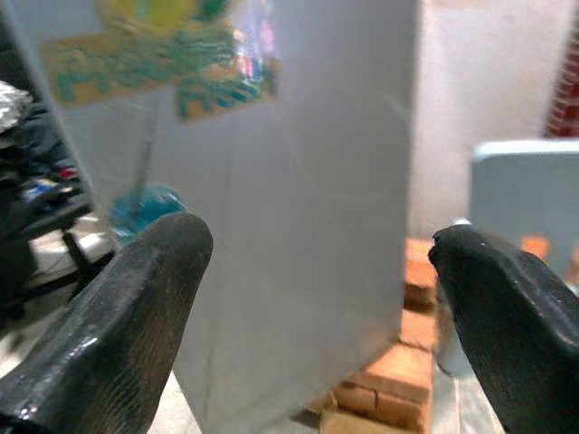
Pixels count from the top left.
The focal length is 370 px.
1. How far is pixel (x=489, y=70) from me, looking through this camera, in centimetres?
84.1 centimetres from the camera.
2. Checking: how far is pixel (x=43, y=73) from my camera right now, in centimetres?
27.6 centimetres from the camera.
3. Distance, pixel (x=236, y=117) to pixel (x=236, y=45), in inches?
My estimate is 2.7 inches.
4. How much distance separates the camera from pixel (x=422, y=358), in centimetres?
77.4 centimetres or so.
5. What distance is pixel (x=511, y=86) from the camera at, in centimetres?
Close to 84.5 centimetres.
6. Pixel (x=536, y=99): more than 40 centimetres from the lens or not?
yes
